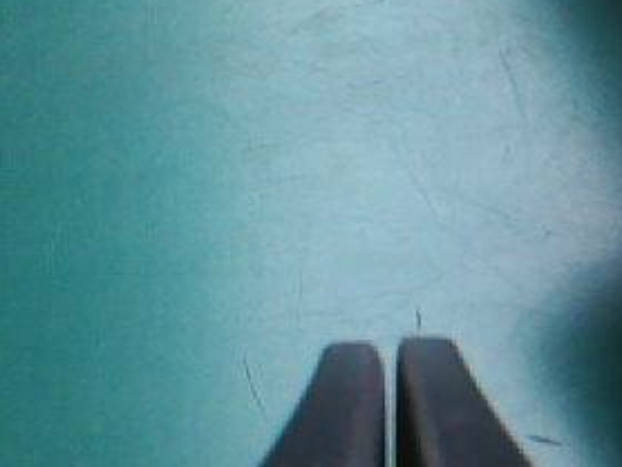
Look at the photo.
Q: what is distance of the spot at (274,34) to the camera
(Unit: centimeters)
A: 39.3 cm.
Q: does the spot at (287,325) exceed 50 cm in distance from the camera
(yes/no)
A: No.
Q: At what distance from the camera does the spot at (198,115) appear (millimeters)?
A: 376 mm.
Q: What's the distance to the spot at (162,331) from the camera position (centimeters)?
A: 33.9 cm.
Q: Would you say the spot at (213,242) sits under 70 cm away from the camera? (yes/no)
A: Yes.
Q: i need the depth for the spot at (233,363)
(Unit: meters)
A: 0.335 m.
